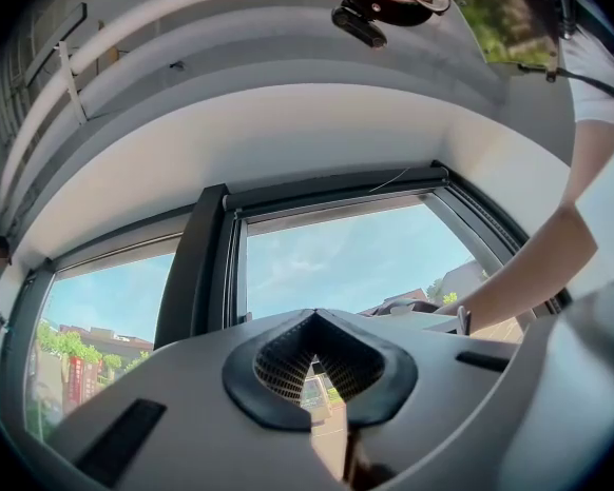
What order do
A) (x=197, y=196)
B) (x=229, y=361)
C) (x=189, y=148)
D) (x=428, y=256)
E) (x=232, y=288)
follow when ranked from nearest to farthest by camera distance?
1. (x=229, y=361)
2. (x=232, y=288)
3. (x=189, y=148)
4. (x=197, y=196)
5. (x=428, y=256)

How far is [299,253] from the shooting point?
557 mm

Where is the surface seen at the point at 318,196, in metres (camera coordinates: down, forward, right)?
(-0.131, 0.411, 0.029)

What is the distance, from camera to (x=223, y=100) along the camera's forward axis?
0.27 metres

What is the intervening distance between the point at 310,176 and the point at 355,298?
0.43m

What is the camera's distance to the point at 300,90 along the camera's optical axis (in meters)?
0.29

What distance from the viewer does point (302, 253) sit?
1.833 ft

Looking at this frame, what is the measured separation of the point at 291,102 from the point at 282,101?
0.02 m

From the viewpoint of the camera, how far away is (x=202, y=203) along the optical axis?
1.247 feet

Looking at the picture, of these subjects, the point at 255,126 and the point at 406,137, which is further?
the point at 406,137

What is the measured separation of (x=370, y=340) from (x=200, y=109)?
51.2 cm

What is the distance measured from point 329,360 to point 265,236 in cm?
47.2

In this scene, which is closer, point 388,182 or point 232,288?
point 232,288

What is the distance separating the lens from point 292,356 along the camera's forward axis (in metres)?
0.09

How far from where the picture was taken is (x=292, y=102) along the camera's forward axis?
0.31 m

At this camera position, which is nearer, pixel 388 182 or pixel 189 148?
pixel 189 148

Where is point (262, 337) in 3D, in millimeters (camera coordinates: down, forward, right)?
(46, 72, -22)

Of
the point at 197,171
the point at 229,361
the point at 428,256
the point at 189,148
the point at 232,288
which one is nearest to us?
the point at 229,361

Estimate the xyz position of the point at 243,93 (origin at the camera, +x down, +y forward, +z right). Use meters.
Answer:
(-0.354, 0.268, -0.155)

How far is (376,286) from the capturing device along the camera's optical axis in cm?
52.3

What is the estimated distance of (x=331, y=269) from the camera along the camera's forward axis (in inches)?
21.62

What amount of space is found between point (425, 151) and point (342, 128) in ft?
1.25

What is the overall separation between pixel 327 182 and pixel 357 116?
218 mm
